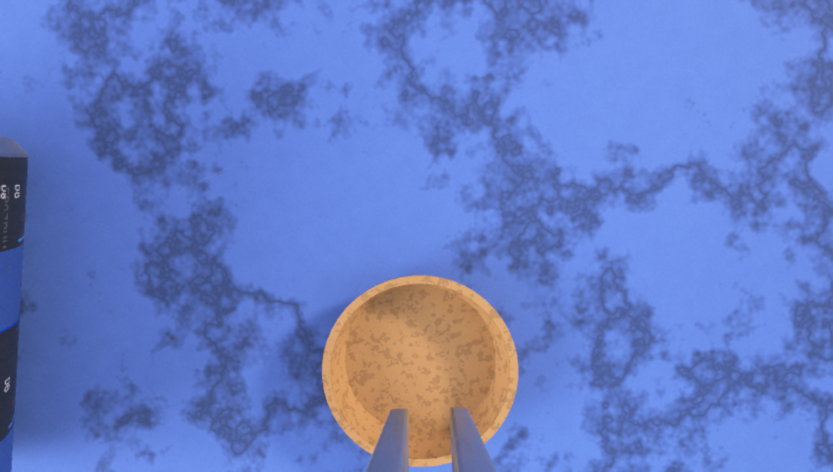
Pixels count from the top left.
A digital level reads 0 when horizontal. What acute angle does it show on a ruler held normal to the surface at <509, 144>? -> 90 deg.
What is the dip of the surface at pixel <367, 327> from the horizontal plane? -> 0 deg.
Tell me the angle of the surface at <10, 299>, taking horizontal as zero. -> 74 deg.
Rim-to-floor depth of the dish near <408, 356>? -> 1.2 cm.
